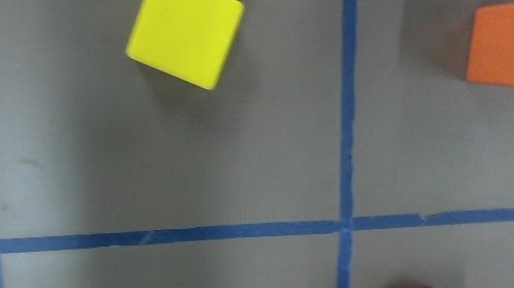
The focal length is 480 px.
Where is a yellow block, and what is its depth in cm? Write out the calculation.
Pixel: (185, 27)
Opposite edges: (139, 11), (229, 45)
Apparent size = √((229 - 139)² + (45 - 11)²) = 96 px
Physical size ≈ 5.1 cm
Depth = focal length · physical size / apparent size = 480 · 5.1 / 96 = 25.5 cm
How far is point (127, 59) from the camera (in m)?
0.300
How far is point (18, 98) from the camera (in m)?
0.298
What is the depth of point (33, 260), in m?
0.317
